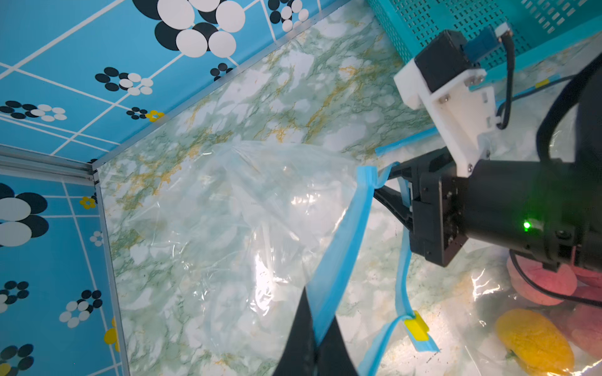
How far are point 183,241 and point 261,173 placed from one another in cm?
20.4

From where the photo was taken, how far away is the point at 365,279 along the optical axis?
336 millimetres

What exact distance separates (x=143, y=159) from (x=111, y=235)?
0.564 feet

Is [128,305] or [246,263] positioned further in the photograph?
[128,305]

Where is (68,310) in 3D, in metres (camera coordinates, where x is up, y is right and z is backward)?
(-0.243, -0.471, -0.410)

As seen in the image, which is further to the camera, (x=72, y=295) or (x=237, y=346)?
(x=72, y=295)

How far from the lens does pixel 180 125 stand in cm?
47.7

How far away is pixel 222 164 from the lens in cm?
43.4

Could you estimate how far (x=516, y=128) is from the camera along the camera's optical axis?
32.7 cm

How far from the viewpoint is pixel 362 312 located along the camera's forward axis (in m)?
0.33

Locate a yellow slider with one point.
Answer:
[416, 328]

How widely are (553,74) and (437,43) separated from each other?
0.36m

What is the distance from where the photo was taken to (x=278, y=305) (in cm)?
35.8

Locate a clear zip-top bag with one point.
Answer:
(228, 209)

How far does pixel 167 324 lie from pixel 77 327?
7.19 inches

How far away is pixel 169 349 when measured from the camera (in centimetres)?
38.9

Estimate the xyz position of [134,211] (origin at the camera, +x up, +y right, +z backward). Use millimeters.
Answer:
(-73, -393, -466)

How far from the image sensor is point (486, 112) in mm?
159

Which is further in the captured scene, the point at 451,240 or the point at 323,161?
the point at 323,161
